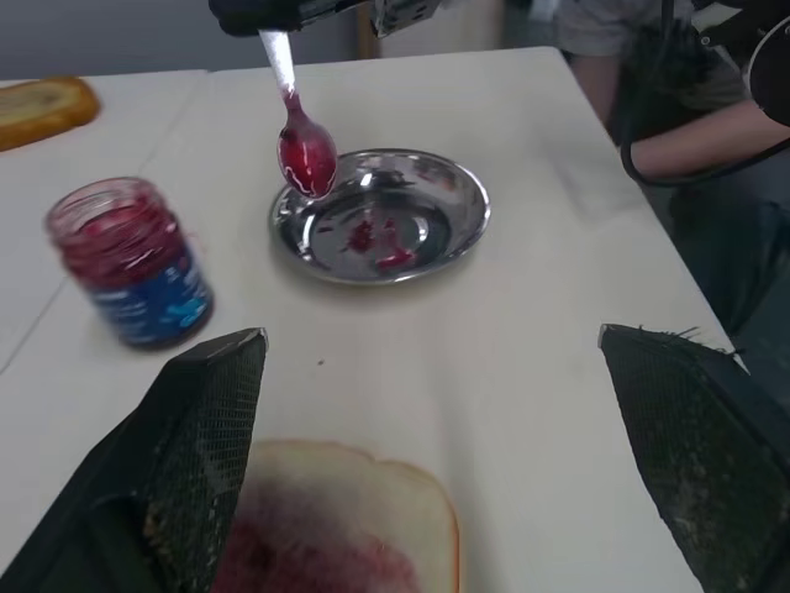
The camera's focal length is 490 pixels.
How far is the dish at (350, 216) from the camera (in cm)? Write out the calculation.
Real size: about 13.9 cm
Opposite edges: (270, 216), (489, 216)
Size in the image = 489 - 270 = 219 px
Depth = focal length * real size / size in the image = 490 * 13.9 / 219 = 31.1 cm
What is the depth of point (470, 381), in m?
0.25
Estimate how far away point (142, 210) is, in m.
0.24
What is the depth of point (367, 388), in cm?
24.8
